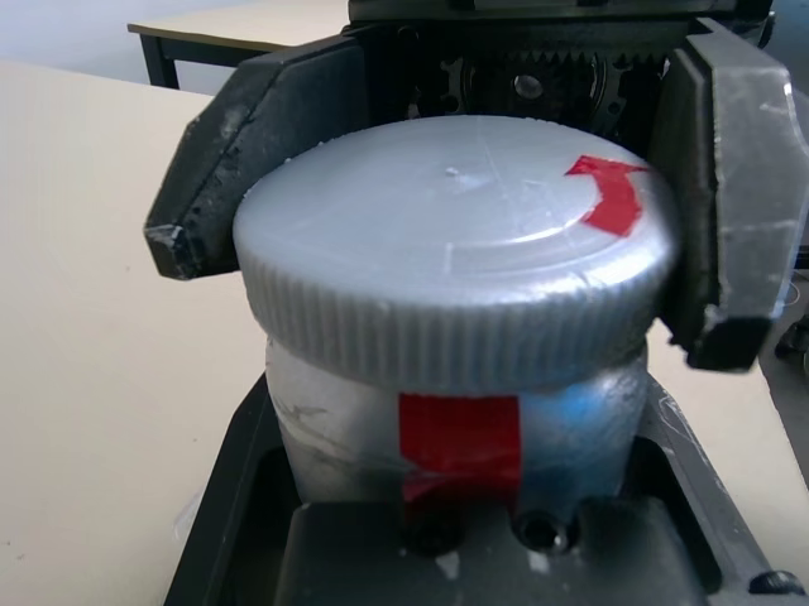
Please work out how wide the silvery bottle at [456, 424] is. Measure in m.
0.053 m.
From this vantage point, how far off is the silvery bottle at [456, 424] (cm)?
6.3 cm.
